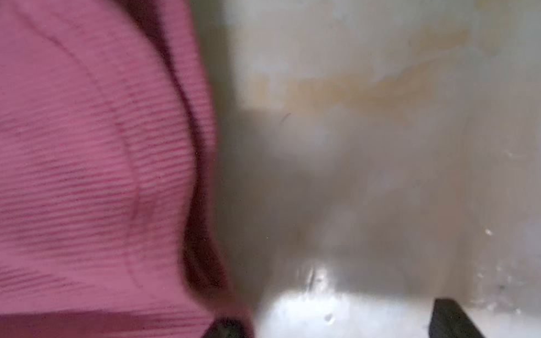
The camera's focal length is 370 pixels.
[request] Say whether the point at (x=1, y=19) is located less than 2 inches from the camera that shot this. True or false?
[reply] False
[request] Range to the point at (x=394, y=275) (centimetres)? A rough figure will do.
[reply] About 10 centimetres.
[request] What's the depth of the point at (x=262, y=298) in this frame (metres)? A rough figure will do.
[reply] About 0.12 metres from the camera.
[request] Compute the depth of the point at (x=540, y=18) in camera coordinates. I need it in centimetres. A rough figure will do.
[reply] 7 centimetres, roughly.
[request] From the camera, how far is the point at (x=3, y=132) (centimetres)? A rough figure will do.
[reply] Around 11 centimetres.
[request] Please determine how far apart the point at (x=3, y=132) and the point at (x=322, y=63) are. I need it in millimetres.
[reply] Looks like 83 millimetres.
